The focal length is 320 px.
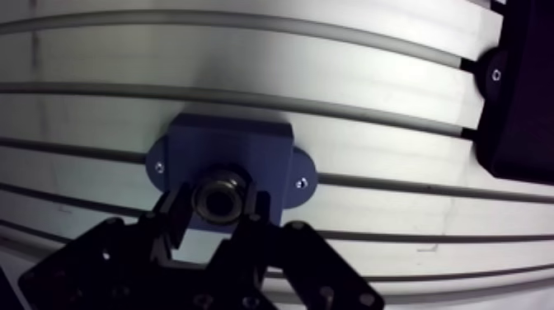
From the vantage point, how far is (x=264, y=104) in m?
0.20

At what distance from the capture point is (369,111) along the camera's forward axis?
0.21 m

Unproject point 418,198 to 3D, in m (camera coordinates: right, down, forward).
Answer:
(0.114, 0.027, 0.231)

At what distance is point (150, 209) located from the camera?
23.6 cm

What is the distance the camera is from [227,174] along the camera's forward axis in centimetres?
17.9

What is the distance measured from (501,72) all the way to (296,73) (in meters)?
0.15

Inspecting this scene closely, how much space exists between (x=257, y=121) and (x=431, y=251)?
19.8cm

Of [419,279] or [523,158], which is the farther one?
[419,279]

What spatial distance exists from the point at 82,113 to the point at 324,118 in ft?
0.57

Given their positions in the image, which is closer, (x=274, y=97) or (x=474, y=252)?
(x=274, y=97)

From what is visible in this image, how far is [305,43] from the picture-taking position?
0.597 feet

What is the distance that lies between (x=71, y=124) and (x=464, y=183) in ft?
1.03

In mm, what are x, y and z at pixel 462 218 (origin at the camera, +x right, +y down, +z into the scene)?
(167, 48, 241)

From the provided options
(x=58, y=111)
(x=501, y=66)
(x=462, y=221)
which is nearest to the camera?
(x=501, y=66)

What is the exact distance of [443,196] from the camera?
0.23 metres

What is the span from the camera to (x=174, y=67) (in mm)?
187

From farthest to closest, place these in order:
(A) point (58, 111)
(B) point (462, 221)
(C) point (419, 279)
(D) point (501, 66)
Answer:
(C) point (419, 279) > (B) point (462, 221) > (A) point (58, 111) > (D) point (501, 66)

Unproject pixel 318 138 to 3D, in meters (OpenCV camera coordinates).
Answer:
(0.030, -0.017, 0.210)

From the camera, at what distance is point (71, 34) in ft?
0.57

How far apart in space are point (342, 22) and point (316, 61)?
1.16 inches

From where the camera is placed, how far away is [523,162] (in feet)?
0.70

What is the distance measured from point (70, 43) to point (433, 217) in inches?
12.29

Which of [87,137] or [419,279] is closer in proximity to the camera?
[87,137]
